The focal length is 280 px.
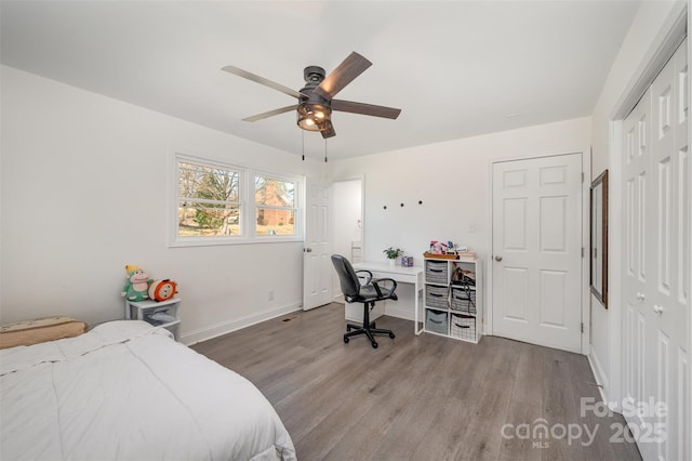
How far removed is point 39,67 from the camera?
6.84 ft

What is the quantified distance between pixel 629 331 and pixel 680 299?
0.85 metres

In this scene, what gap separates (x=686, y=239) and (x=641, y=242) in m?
0.58

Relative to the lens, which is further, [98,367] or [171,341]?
[171,341]

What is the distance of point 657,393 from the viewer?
1340 mm

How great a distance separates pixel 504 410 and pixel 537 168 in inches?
98.1

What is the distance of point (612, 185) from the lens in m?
1.96

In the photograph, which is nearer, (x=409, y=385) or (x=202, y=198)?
(x=409, y=385)

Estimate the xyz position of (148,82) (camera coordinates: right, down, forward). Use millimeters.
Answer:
(-1609, -1203, 2271)

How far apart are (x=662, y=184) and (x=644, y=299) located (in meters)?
0.64

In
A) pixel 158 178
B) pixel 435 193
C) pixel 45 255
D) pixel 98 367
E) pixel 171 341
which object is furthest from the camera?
pixel 435 193

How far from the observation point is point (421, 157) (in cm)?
392

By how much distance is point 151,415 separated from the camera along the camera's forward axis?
42.7 inches

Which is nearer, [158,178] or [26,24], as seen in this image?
[26,24]

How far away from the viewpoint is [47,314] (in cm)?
224

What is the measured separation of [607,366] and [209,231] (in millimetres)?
4021

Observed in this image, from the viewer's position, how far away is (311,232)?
444 centimetres

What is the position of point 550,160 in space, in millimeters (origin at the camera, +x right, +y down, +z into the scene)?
(2242, -763, 3049)

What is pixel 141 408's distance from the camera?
112 cm

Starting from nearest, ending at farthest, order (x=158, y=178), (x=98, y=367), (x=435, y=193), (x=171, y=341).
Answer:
(x=98, y=367), (x=171, y=341), (x=158, y=178), (x=435, y=193)

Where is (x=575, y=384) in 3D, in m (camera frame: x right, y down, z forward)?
(1.91, 1.28, 2.32)

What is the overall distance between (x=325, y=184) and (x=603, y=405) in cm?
404

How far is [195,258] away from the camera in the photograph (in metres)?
3.18
